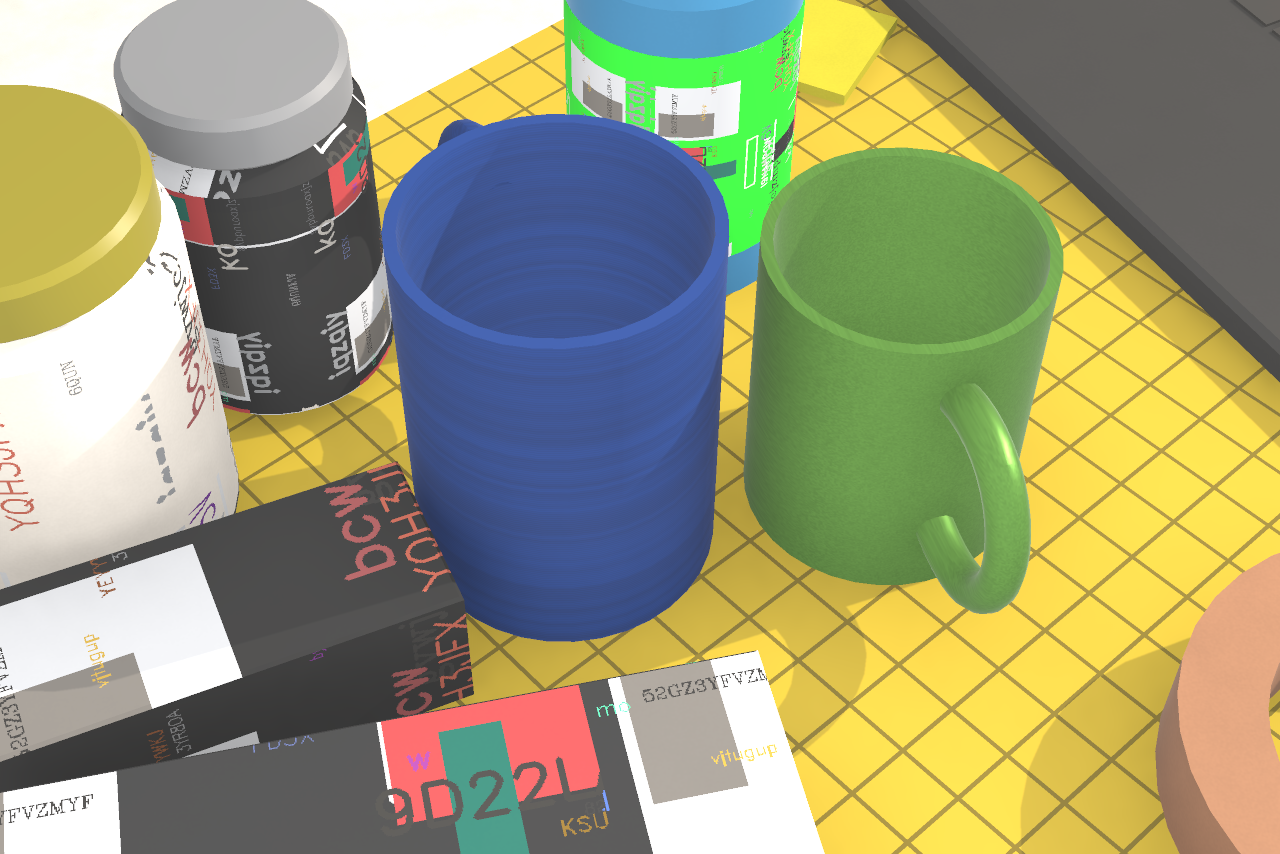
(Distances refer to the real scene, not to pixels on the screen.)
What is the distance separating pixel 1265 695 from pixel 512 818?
0.564 ft

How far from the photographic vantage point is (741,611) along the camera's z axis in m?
0.47

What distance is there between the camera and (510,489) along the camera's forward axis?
42.5 cm

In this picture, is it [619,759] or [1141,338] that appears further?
[1141,338]

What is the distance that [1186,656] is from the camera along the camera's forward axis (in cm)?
43.5

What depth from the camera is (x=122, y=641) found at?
418 mm

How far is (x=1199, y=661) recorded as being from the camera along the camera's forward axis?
43.4 cm

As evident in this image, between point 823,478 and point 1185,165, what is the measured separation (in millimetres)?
185

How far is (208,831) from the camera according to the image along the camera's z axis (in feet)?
1.25

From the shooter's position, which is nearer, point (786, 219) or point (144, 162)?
point (144, 162)

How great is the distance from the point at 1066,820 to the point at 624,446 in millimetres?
132

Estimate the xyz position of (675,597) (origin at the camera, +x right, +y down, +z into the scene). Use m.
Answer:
(0.009, 0.042, 0.473)

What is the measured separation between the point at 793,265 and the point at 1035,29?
0.19 metres

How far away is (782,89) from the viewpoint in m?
0.51

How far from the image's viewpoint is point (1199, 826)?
41.6cm

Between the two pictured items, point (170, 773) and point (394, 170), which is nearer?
point (170, 773)

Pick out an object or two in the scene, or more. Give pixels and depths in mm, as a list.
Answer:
- jar [266,192]: 452 mm

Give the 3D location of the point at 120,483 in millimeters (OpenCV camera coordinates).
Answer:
(-117, 13, 433)
